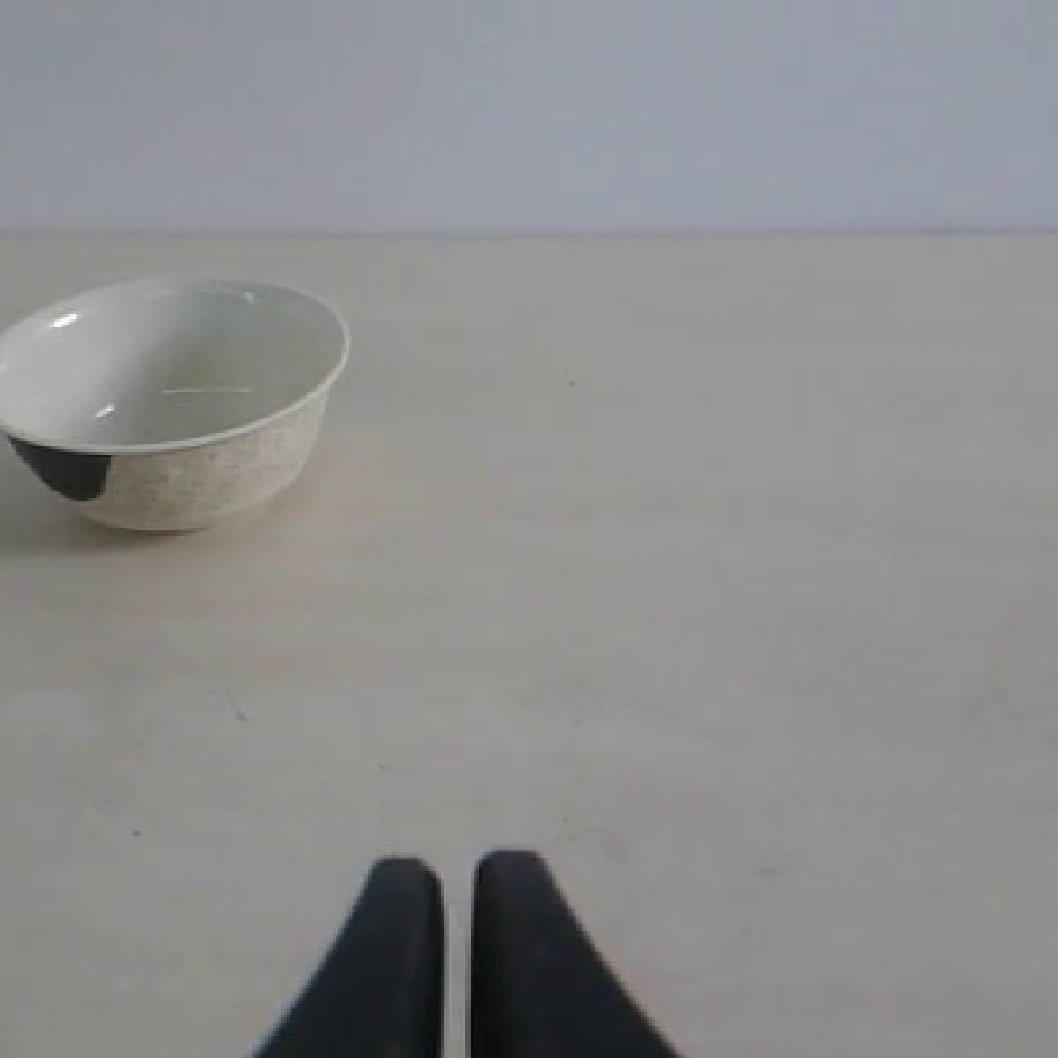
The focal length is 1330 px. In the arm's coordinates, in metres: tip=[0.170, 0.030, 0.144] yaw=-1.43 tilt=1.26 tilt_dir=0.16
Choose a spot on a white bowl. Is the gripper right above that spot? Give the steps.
White bowl: pixel (161, 404)
Where the gripper would land: below the image
Error right in the image ≈ -0.118 m
Error up in the image ≈ 0.366 m
Image right, in the arm's axes = (cos(yaw), sin(yaw)) = (cos(-1.43), sin(-1.43)) = (0.140, -0.990)
Image up, in the arm's axes = (-sin(yaw), cos(yaw)) = (0.990, 0.140)
Move = error right * image right + error up * image up = -0.118 * (0.140, -0.990) + 0.366 * (0.990, 0.140) = (0.346, 0.168) m
New position = tip + move = (0.170, 0.030) + (0.346, 0.168) = (0.516, 0.198) m
Length of the move = sqrt(0.346^2 + 0.168^2) = 0.385 m
Lined up (within 0.02 m)? 0.385 >= 0.02, so no
